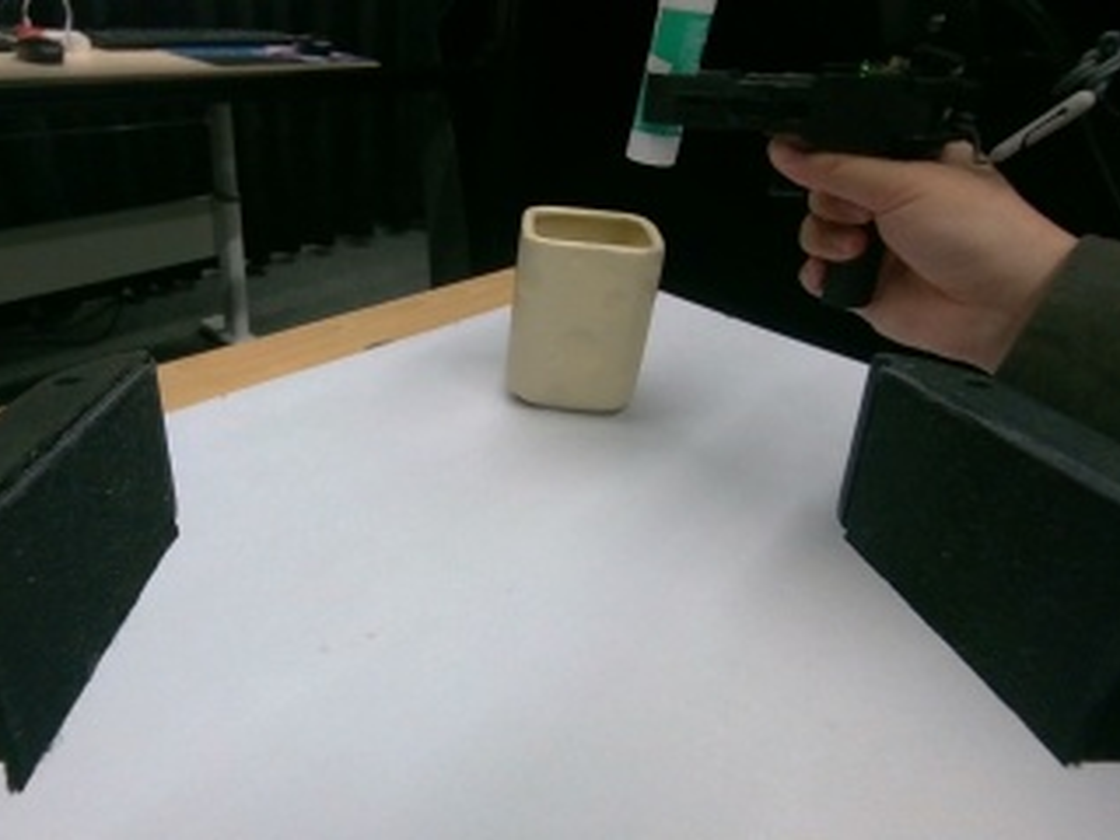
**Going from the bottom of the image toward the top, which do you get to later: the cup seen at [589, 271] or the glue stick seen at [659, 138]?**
the glue stick

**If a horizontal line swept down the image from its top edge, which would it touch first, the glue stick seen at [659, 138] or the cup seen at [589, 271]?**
the glue stick

